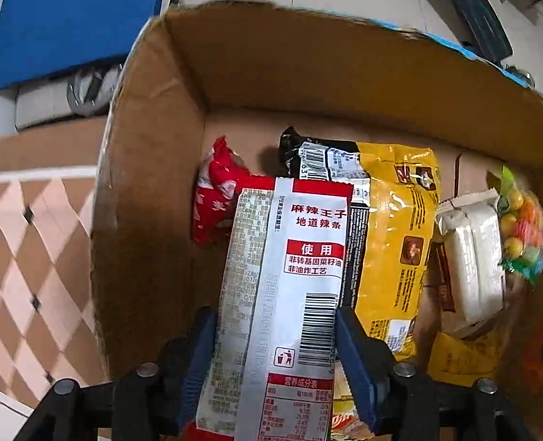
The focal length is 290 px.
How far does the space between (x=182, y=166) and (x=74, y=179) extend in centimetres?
11.4

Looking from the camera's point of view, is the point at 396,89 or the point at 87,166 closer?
the point at 396,89

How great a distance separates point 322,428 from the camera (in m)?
0.09

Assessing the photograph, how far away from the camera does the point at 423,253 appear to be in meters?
0.16

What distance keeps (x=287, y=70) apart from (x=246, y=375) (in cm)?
14.4

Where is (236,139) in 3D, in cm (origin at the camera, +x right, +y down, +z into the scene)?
(-2.4, -5.6, 19.5)

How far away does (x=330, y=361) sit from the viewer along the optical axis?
0.11 m

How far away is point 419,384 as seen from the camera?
64 millimetres

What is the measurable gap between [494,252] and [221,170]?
0.20m

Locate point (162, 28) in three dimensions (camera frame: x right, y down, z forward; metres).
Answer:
(-0.045, -0.080, 0.097)

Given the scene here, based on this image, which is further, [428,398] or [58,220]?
[58,220]

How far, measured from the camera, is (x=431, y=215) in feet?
0.53

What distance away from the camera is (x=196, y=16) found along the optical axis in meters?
0.09

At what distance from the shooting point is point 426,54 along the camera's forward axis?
9.9 cm

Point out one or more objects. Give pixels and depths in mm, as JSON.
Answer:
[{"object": "red packet", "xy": [219, 197], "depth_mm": 159}, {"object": "yellow snack bag", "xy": [400, 245], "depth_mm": 162}, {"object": "red-and-white snack packet", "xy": [281, 307], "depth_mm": 116}, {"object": "white wrapped block", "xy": [474, 259], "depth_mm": 174}, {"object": "cardboard box", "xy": [157, 160], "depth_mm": 130}]

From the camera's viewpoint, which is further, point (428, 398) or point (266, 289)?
point (266, 289)

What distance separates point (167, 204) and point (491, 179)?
0.25 meters

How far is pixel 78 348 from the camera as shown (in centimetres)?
20.1
